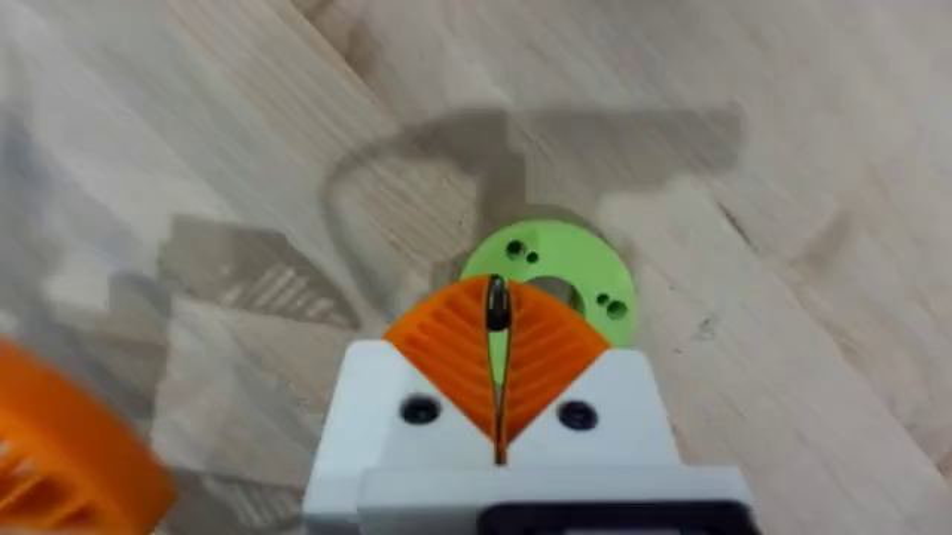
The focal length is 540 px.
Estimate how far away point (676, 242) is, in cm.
27.7
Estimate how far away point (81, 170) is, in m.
0.265
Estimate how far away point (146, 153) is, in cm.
26.4
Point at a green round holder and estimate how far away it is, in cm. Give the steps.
Position in the image: (554, 266)
Endpoints: (489, 237), (636, 301)
Span in pixels = √((636 - 489)² + (301 - 237)²) = 160 px
True span ≈ 7.8 cm
Distance = focal length · true span / span in pixels = 540 · 7.8 / 160 = 26.3 cm
